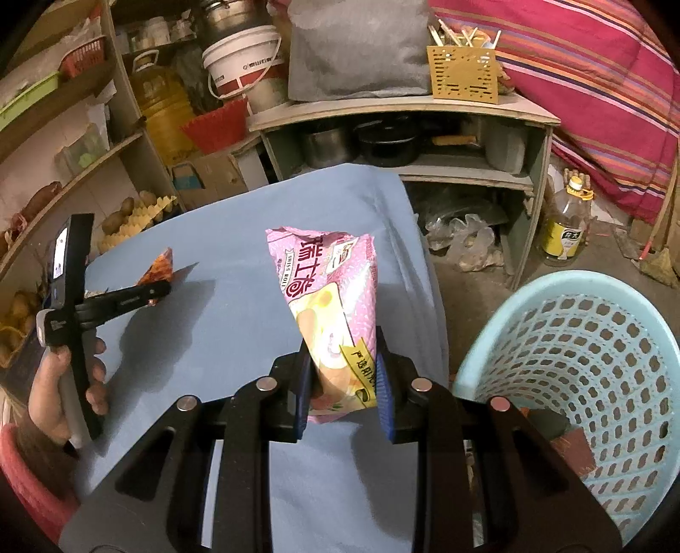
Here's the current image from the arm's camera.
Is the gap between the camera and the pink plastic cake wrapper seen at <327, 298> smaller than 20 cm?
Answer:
Yes
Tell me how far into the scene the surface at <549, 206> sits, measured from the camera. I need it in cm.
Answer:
67.9 cm
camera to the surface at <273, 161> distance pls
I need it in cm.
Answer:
70.2 cm
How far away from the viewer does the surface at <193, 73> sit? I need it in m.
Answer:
0.708 m
